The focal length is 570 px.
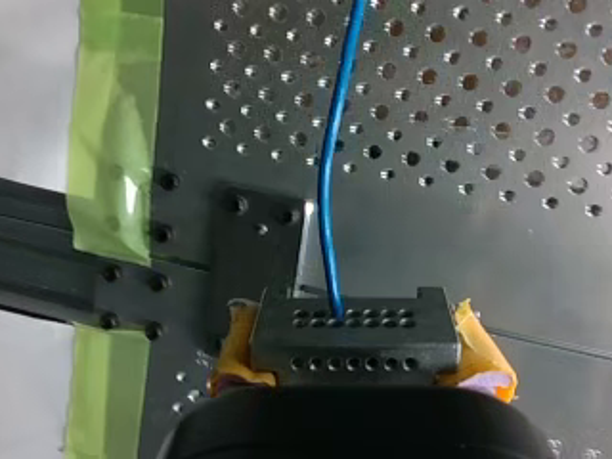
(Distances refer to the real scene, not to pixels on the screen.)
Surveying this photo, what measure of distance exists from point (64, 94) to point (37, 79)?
1.9cm

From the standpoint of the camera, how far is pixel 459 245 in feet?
0.94

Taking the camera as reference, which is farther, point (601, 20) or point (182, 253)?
point (182, 253)

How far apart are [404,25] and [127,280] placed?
8.27 inches

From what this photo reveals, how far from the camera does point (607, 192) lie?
0.867 feet

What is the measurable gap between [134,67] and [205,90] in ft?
0.14

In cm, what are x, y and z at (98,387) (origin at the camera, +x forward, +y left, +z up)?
(36.4, 12.8, -9.8)

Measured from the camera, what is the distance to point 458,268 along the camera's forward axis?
29.0 centimetres

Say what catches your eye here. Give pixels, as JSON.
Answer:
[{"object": "black holed block", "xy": [356, 335]}]

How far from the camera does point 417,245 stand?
294 mm

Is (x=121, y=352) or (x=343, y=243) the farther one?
(x=121, y=352)

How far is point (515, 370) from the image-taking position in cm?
29.0

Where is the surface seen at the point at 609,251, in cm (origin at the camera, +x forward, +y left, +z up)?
(26.8, -14.5, -1.0)

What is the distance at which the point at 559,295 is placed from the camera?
0.912 ft

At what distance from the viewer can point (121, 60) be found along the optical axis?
0.32 metres

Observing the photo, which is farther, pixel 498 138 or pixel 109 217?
pixel 109 217

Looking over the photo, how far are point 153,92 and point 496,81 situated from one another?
7.07 inches

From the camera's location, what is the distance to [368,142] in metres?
0.29
